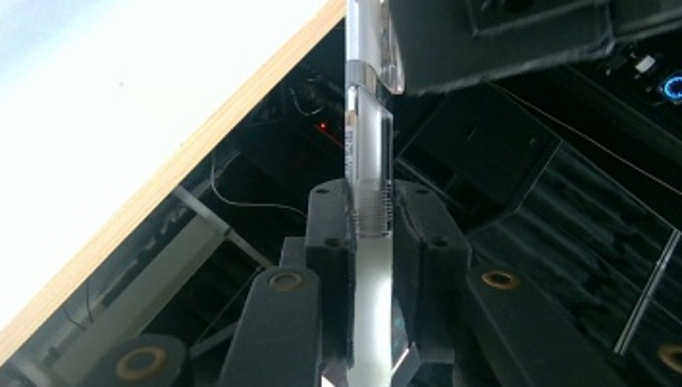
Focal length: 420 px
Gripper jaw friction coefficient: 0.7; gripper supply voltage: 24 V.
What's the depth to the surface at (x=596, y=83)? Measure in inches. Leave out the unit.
43.6
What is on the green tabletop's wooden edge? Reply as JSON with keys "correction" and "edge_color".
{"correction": "The tabletop is white, not green, and nothing is plainly seen on its edge.", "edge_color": "light tan"}
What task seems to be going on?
A black gripper seems to be holding a clear, pen-like object beside a table.
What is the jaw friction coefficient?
The gripper jaw friction coefficient is 0.7.
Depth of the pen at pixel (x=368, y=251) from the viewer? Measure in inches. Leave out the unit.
3.5
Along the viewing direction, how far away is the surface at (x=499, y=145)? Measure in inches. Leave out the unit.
54.5
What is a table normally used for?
A table is normally used as a flat surface for placing things or working on.
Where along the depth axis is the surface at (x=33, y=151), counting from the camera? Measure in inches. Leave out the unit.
8.5
